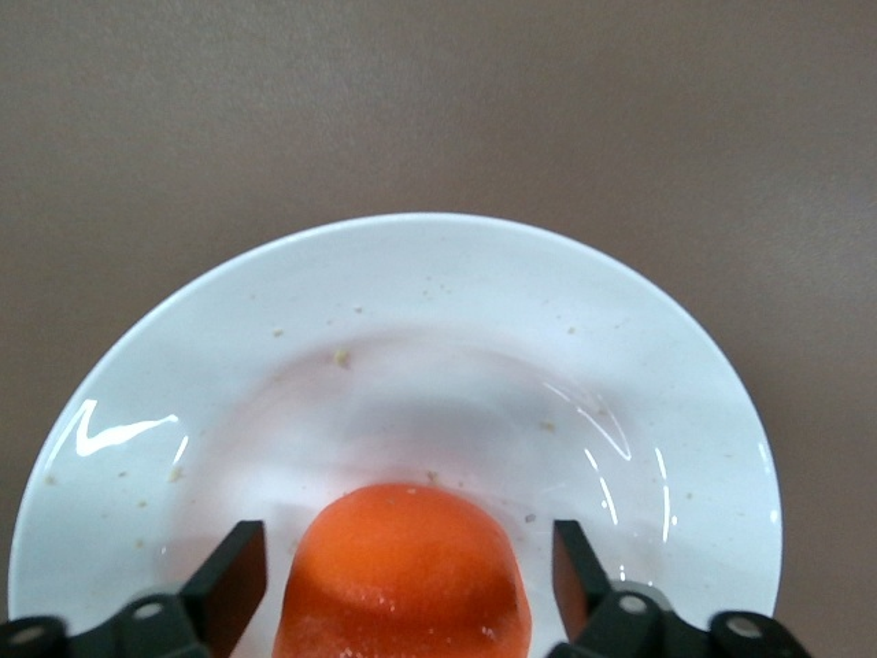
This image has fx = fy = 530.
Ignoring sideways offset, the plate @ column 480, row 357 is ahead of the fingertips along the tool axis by 0.007 m.
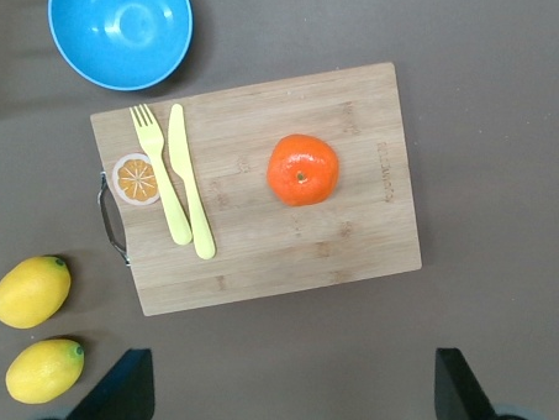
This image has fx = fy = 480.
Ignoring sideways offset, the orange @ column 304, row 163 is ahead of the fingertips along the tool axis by 0.311 m.
